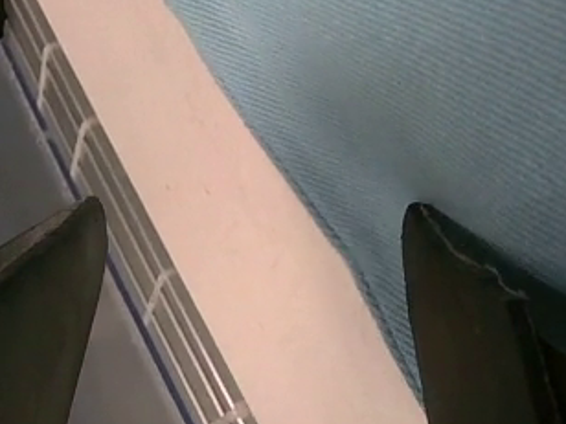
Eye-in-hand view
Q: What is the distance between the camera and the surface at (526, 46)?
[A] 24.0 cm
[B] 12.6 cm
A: [B] 12.6 cm
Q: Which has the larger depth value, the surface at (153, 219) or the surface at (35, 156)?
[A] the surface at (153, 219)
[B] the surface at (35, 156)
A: [B] the surface at (35, 156)
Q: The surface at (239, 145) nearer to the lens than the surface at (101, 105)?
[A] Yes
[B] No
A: [A] Yes
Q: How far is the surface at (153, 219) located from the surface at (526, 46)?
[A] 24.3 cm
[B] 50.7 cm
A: [A] 24.3 cm
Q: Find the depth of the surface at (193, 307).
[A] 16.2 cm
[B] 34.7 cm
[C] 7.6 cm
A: [B] 34.7 cm
